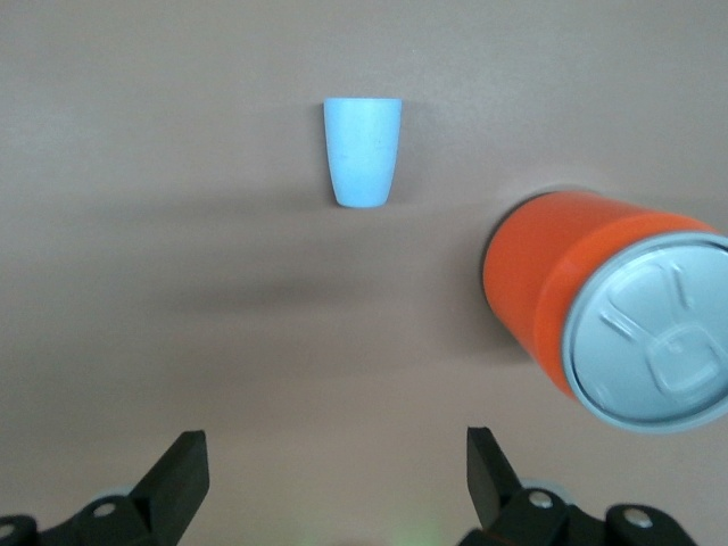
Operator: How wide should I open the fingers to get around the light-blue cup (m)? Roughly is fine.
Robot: 0.07 m
